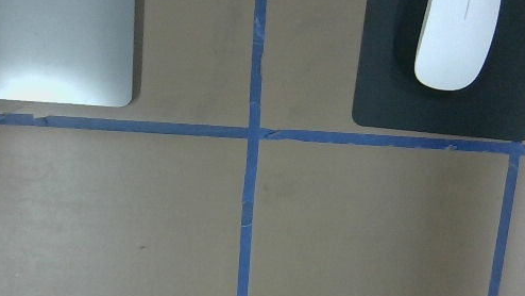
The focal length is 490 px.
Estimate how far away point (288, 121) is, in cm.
43.4
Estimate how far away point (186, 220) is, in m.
0.446
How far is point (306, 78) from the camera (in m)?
0.428
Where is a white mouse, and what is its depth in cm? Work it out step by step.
Location: (458, 19)
Edges: (425, 14), (495, 30)
Size in the image = √((495 − 425)² + (30 − 14)²) = 72 px
Physical size ≈ 6.0 cm
Distance from the camera = focal length × physical size / size in the image = 490 × 6.0 / 72 = 40.8 cm
